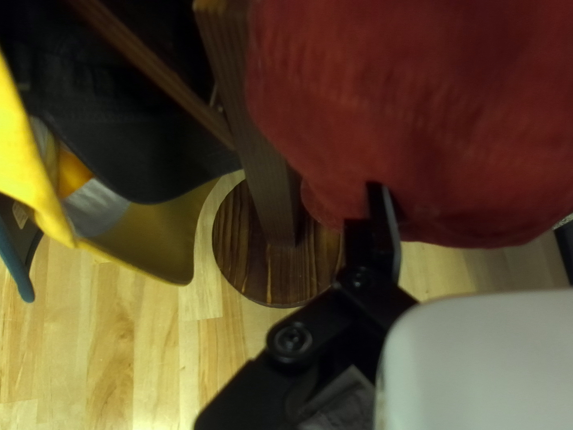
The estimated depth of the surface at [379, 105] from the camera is 119 millimetres.
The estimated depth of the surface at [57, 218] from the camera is 207 millimetres.
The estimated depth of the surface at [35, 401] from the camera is 440 millimetres.
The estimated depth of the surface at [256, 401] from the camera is 84 millimetres.
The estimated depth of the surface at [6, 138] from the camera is 167 millimetres.
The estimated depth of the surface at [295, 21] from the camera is 117 millimetres.
